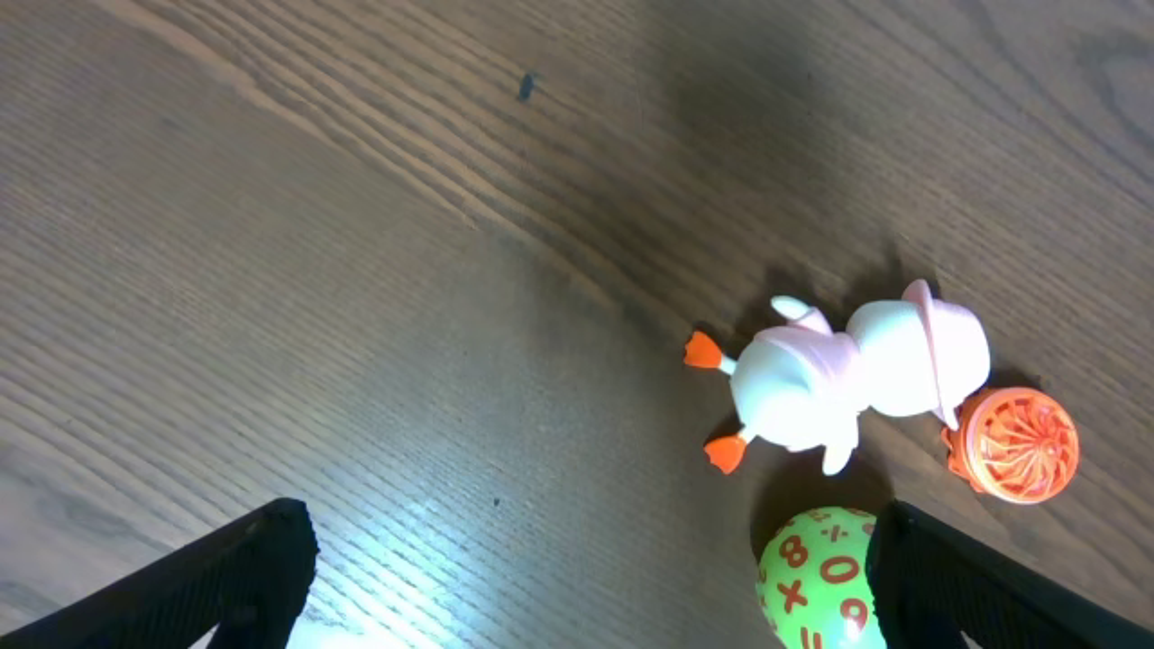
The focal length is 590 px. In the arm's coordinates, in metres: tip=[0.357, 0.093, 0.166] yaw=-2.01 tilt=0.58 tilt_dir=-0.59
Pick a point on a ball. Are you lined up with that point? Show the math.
Ball: at (815, 595)
Spot straight below the gripper: (540, 441)
Gap right in the picture ≈ 0.101 m
Gap up in the picture ≈ -0.052 m
Picture right, in the arm's axes = (cos(yaw), sin(yaw)) = (cos(-2.01), sin(-2.01)) = (-0.425, -0.905)
Picture up, in the arm's axes = (-sin(yaw), cos(yaw)) = (0.905, -0.425)
Move = gap right × picture right + gap up × picture up = 0.101 × (-0.425, -0.905) + (-0.052) × (0.905, -0.425) = (-0.090, -0.069) m
New position = tip + move = (0.357, 0.093) + (-0.090, -0.069) = (0.267, 0.024) m
Distance to move = √((-0.090)² + (-0.069)²) = 0.113 m
Lined up (within 0.02 m)? 0.113 ≥ 0.02, so no
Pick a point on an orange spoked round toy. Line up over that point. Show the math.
Orange spoked round toy: at (1012, 444)
Spot straight below the gripper: (540, 441)
Gap right in the picture ≈ 0.210 m
Gap up in the picture ≈ 0.002 m
Picture right, in the arm's axes = (cos(yaw), sin(yaw)) = (cos(-2.01), sin(-2.01)) = (-0.425, -0.905)
Picture up, in the arm's axes = (-sin(yaw), cos(yaw)) = (0.905, -0.425)
Move = gap right × picture right + gap up × picture up = 0.210 × (-0.425, -0.905) + 0.002 × (0.905, -0.425) = (-0.087, -0.191) m
New position = tip + move = (0.357, 0.093) + (-0.087, -0.191) = (0.270, -0.098) m
Distance to move = √((-0.087)² + (-0.191)²) = 0.210 m
Lined up before the move (within 0.02 m)? 0.210 ≥ 0.02, so no
